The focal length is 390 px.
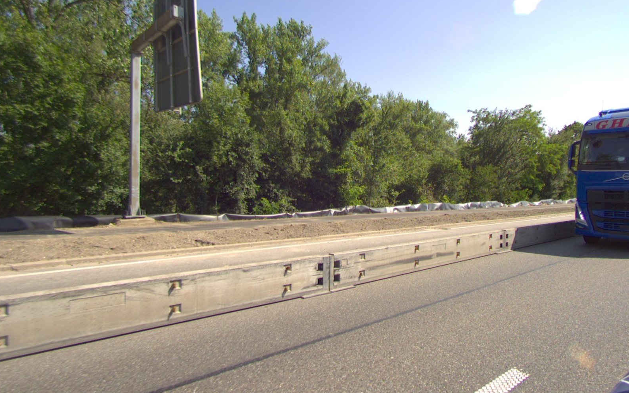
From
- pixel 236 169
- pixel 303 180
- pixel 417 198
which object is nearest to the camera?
pixel 236 169

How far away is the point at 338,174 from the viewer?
20755 millimetres

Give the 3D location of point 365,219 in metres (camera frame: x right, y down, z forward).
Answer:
(1.99, 0.88, 15.12)

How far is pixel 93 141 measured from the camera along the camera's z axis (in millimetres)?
12859

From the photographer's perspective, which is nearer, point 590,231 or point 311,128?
point 590,231

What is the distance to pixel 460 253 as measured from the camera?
8.16m

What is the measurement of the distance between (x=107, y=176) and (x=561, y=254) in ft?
48.6

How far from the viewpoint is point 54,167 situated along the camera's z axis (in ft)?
42.7

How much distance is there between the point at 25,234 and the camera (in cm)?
972

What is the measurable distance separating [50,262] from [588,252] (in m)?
11.8

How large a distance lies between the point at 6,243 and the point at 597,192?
14.1m

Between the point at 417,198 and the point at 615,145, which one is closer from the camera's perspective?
the point at 615,145

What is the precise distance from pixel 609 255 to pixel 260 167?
1336cm

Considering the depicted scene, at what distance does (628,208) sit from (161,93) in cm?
1324

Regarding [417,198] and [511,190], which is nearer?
[417,198]

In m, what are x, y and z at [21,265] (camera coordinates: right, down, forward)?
(-5.25, 1.19, 7.11)

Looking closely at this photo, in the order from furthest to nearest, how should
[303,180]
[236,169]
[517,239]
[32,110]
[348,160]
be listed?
[303,180]
[348,160]
[236,169]
[32,110]
[517,239]

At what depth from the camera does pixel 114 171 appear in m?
13.2

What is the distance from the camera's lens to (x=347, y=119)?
64.7ft

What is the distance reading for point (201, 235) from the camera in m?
10.4

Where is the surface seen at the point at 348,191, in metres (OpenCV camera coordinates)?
(1.79, -0.23, 20.66)

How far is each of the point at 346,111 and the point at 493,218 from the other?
907cm

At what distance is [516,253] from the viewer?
30.3 ft
